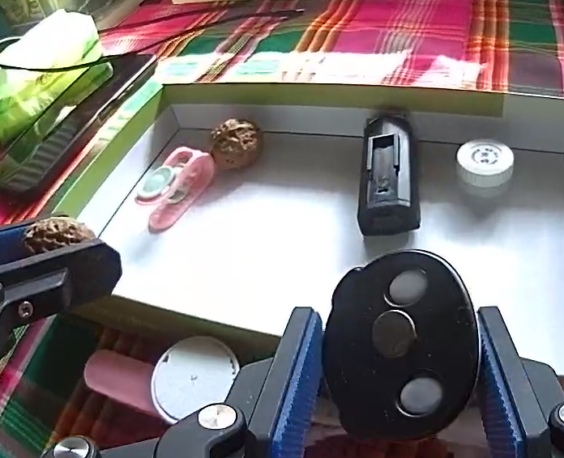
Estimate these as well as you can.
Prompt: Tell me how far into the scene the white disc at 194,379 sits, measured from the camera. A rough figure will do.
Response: 0.16 m

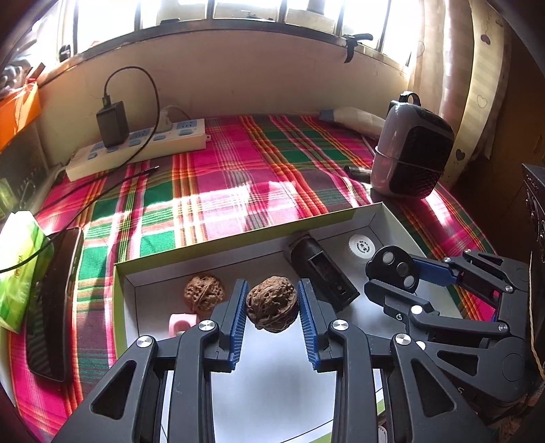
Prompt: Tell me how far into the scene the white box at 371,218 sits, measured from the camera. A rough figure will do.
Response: 0.20 m

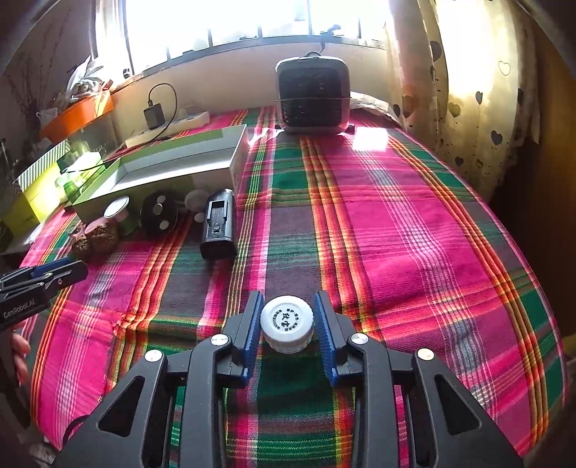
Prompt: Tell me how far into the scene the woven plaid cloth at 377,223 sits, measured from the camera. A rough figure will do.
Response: 0.17 m

